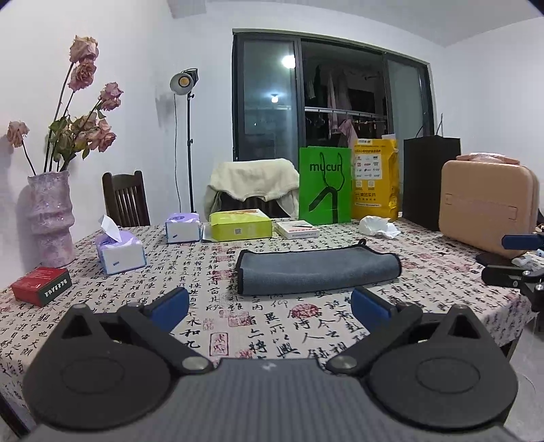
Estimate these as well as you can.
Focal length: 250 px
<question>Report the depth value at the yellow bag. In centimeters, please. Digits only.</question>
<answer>86.1</answer>
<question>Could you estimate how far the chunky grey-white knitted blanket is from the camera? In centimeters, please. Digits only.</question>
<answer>not in view</answer>
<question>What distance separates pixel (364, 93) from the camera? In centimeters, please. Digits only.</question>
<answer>297.0</answer>
